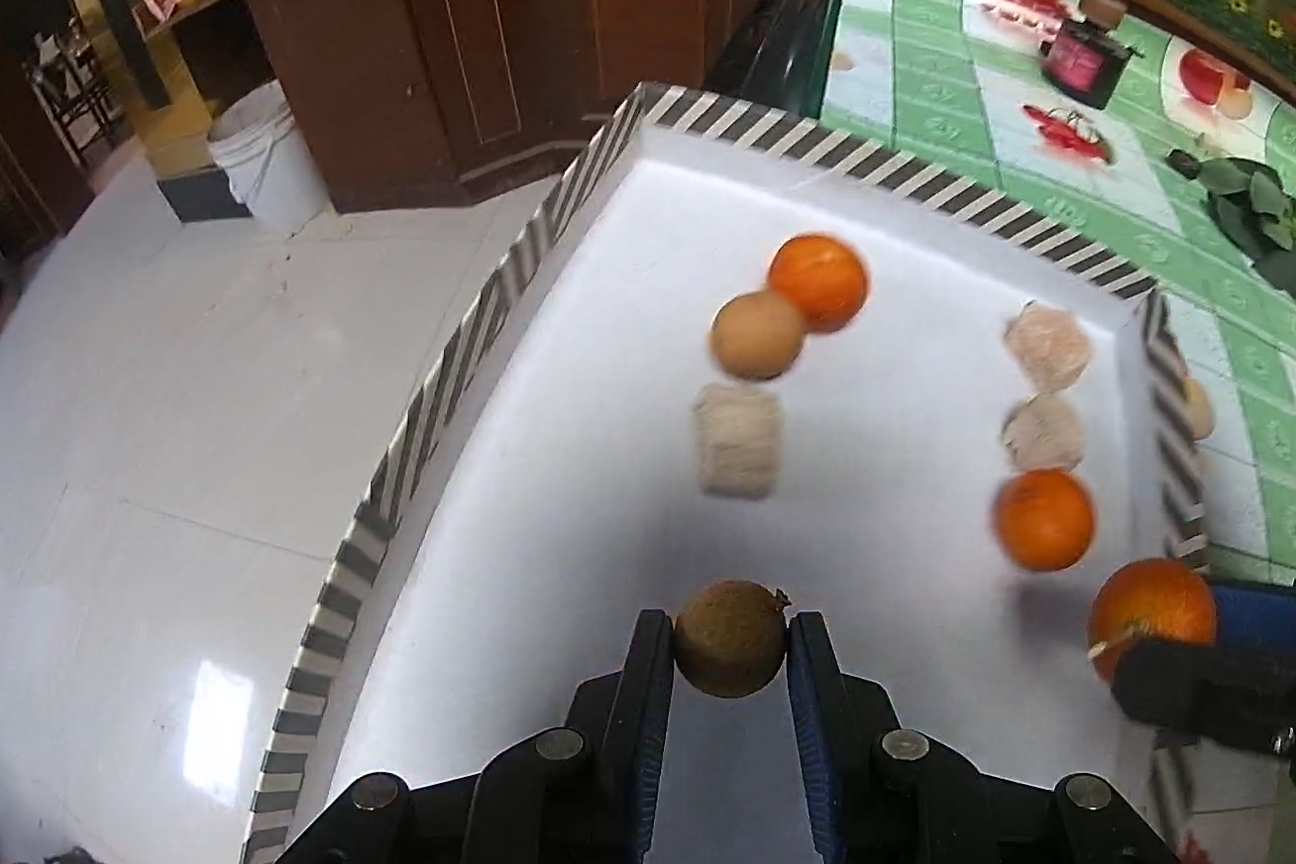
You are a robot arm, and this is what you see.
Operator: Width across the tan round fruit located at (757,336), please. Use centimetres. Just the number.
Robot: 2.9
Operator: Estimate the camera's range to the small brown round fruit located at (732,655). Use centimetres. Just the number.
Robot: 11.2
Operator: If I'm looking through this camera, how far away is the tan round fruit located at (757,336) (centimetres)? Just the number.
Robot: 17.1
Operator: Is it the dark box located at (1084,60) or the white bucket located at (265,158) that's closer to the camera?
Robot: dark box
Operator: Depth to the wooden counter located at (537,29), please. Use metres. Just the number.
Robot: 0.979
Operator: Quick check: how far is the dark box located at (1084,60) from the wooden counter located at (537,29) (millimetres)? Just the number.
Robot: 1155
